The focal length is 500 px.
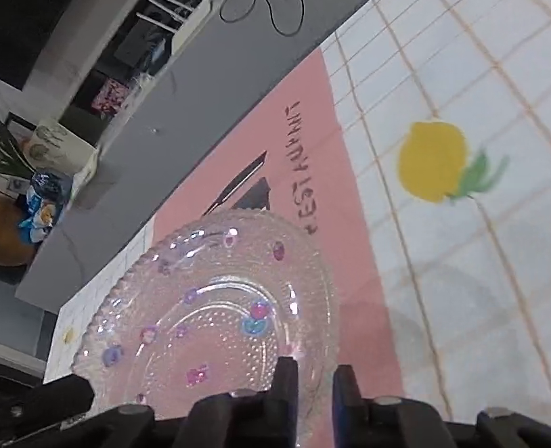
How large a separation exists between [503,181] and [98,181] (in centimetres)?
167.3

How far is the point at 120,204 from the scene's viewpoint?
1.781 m

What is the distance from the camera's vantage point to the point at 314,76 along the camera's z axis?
402 mm

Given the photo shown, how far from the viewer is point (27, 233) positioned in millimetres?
2012

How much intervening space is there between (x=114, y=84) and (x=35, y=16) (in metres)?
0.406

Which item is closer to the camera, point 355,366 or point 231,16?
point 355,366

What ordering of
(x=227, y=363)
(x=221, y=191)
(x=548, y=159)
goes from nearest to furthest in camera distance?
(x=227, y=363) < (x=548, y=159) < (x=221, y=191)

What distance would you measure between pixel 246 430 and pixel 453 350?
0.408 feet

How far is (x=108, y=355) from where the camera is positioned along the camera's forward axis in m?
0.201

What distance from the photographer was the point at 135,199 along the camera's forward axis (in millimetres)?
1768

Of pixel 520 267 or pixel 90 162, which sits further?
pixel 90 162

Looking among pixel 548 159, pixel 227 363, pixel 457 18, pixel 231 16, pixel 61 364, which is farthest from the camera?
pixel 231 16

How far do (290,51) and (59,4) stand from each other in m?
0.747

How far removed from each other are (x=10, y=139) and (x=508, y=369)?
199.2 cm

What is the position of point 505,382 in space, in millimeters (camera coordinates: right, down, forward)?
(82, 56, 161)

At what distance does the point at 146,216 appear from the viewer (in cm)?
183.2

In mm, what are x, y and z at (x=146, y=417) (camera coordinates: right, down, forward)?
(-23, 34, 82)

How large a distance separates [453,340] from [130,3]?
1593 millimetres

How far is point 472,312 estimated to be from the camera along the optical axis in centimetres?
18.7

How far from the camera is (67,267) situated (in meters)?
2.047

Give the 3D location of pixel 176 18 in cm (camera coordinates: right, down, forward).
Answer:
(-31.6, -64.1, 147.6)

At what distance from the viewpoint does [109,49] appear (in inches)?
63.49

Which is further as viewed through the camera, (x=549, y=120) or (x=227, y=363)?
(x=549, y=120)
